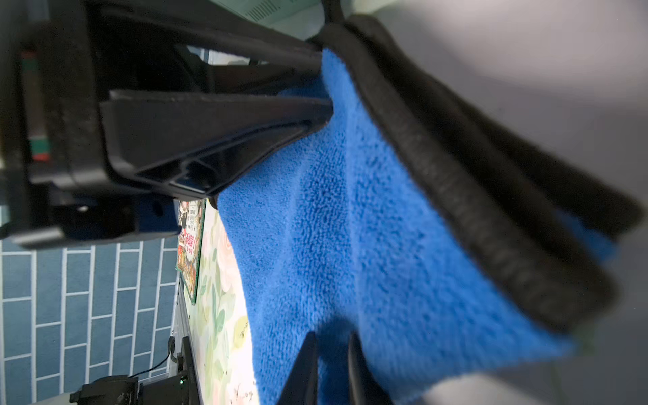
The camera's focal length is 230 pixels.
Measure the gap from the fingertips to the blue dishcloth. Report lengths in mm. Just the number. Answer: 57
